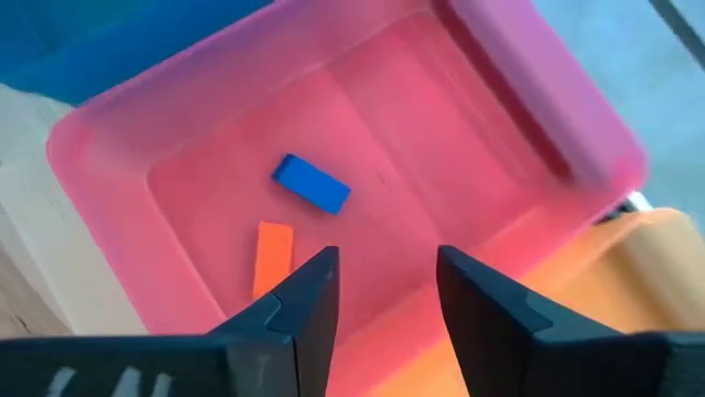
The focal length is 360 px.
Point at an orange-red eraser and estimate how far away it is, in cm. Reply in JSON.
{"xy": [273, 254], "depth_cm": 22.3}
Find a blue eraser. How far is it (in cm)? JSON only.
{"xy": [312, 181], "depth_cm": 23.0}
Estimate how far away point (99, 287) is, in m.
0.221
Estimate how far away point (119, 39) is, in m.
0.187
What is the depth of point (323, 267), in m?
0.087
